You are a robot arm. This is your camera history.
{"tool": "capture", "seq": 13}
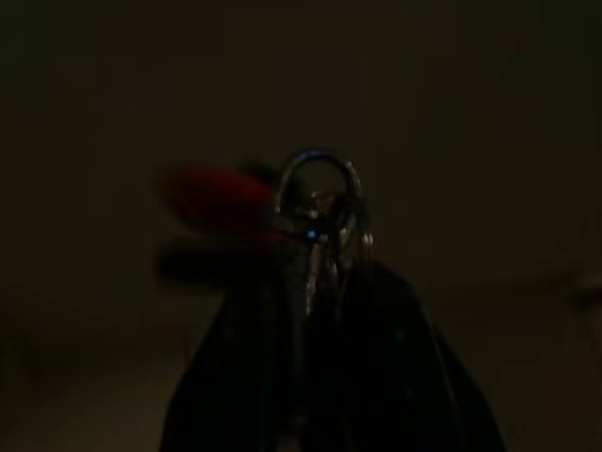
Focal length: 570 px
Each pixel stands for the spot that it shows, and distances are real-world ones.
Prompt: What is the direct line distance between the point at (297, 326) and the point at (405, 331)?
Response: 0.021 metres

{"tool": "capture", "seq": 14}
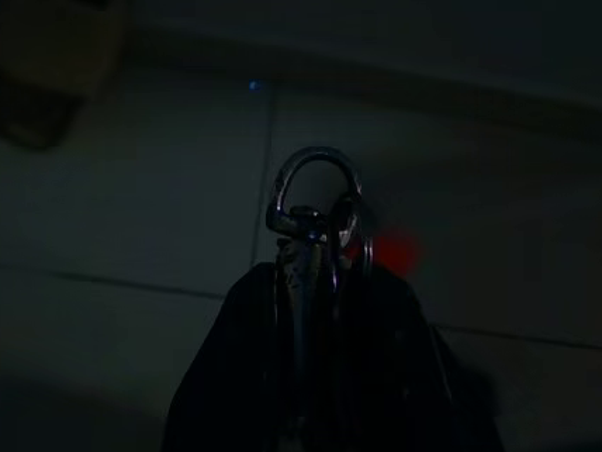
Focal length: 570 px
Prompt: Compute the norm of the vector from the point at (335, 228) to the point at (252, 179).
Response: About 0.608 metres, straight-line.

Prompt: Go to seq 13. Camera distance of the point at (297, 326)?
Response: Somewhere near 0.094 metres.

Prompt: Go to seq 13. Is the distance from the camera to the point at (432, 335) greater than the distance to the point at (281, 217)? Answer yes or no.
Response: no

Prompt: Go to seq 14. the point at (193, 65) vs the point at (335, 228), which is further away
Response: The point at (193, 65), it's more distant.

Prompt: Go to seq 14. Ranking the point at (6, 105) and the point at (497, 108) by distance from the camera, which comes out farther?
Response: The point at (497, 108) lies farther out.

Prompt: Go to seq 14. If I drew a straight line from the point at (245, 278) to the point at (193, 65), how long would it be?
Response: Best guess: 0.667 metres.

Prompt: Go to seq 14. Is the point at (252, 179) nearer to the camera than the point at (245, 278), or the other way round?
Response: The point at (245, 278) sits closer.

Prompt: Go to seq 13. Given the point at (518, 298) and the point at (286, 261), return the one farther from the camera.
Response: The point at (518, 298), I'd say.

